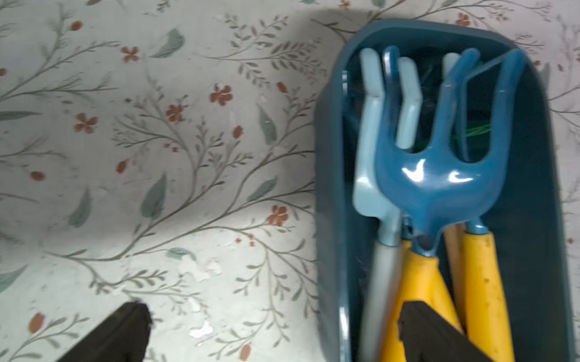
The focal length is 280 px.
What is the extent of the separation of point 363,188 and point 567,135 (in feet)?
0.858

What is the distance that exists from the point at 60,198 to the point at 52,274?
0.044 meters

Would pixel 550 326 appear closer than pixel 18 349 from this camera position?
No

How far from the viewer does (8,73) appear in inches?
6.60

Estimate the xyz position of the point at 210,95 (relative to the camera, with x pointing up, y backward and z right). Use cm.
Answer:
(5.9, -19.9, -5.9)

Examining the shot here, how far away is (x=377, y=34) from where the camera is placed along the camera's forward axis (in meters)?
0.167

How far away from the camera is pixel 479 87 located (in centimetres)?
19.5

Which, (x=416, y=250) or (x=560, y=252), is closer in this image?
(x=416, y=250)

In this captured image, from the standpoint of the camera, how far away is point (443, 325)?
80 mm

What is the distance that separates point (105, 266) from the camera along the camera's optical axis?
18.0 centimetres

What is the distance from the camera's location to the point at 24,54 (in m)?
0.170

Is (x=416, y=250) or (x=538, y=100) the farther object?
(x=538, y=100)

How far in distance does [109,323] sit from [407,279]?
0.515ft

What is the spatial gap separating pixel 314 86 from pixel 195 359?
20.1cm

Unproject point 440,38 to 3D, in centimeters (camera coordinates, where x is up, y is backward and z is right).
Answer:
(8.9, -18.2, 9.9)

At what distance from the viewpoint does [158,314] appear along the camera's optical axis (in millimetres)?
188

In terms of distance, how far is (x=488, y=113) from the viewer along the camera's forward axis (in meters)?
0.197

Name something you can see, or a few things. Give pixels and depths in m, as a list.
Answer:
- cloth [161,127]: 0.190 m
- storage box [538,257]: 0.212 m
